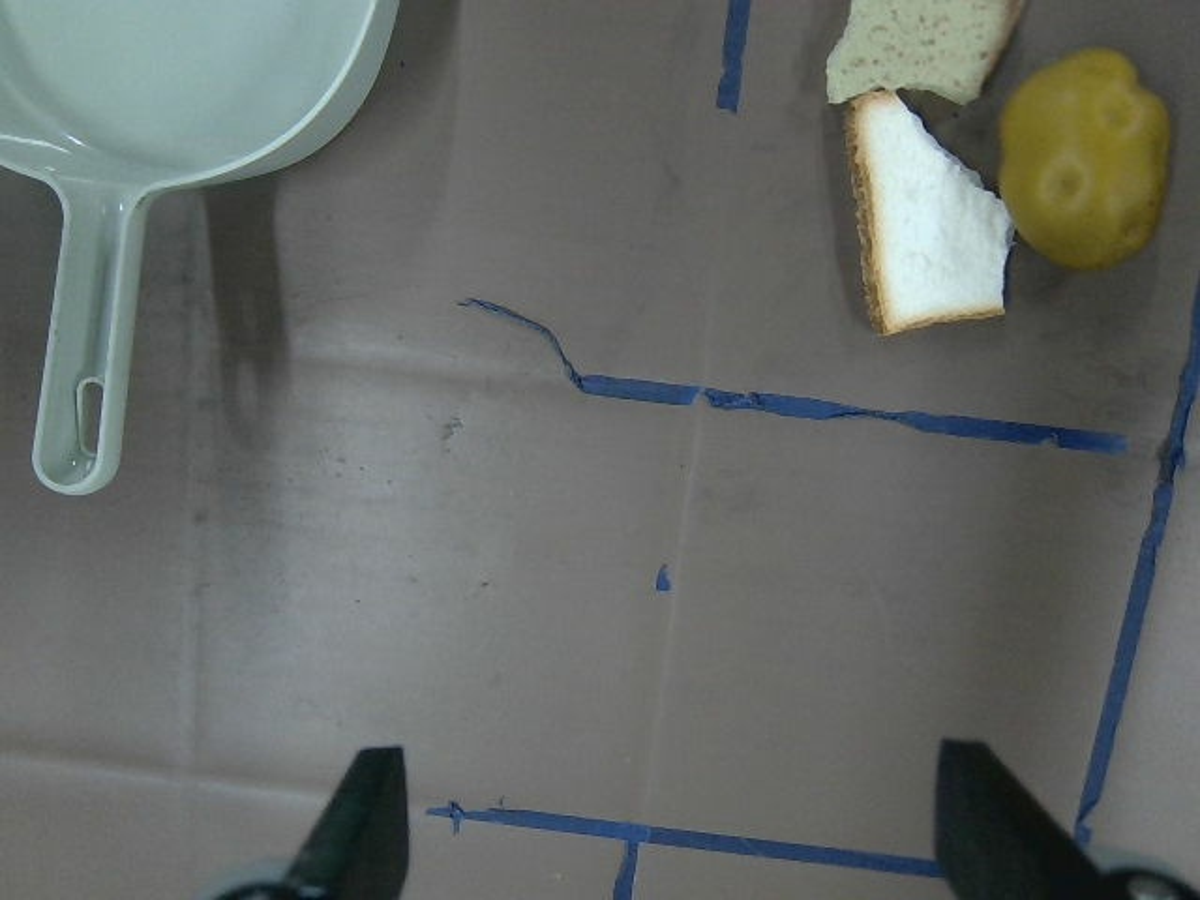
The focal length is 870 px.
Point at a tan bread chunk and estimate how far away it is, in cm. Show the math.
Location: (919, 49)
Opposite edges: (831, 52), (1002, 52)
Size in the image = 1002 − 831 = 171 px
Real size ≈ 7.6 cm
Distance = focal length × real size ÷ size in the image = 870 × 7.6 ÷ 171 = 38.7 cm
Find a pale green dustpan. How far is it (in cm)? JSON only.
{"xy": [169, 75], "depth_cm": 41.3}
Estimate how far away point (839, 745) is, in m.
0.46
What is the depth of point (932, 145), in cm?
39.6
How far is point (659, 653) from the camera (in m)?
0.46
